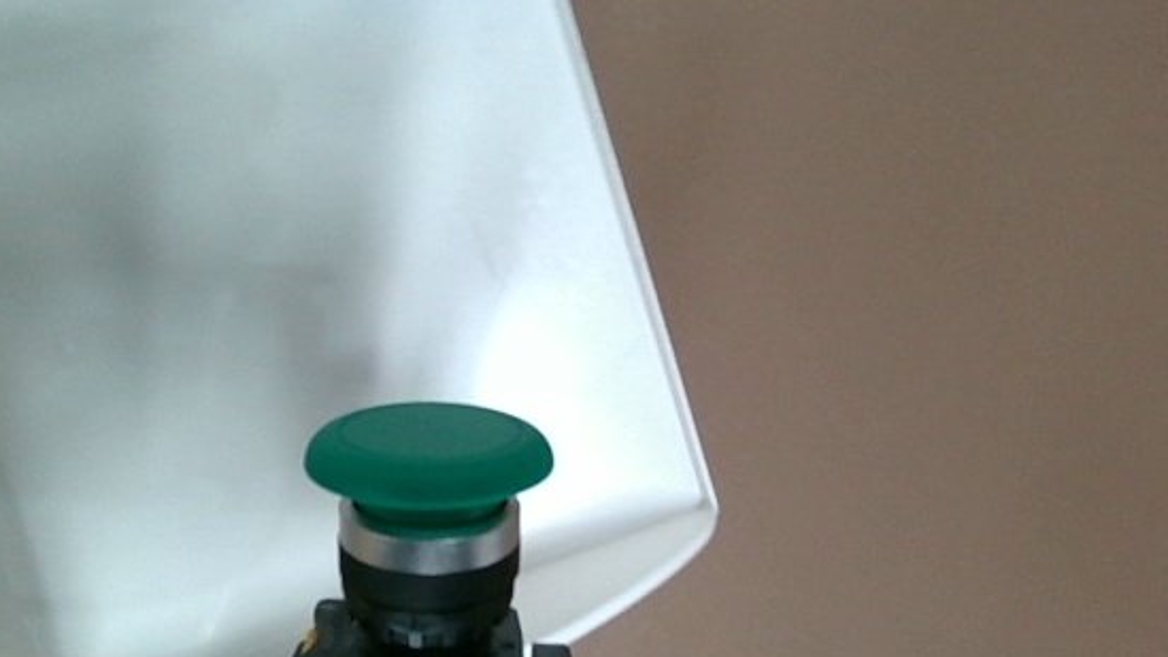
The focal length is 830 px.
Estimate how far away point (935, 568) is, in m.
0.386
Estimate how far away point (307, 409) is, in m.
0.277
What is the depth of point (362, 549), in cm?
12.5
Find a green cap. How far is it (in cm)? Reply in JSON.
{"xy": [424, 466], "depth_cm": 12.6}
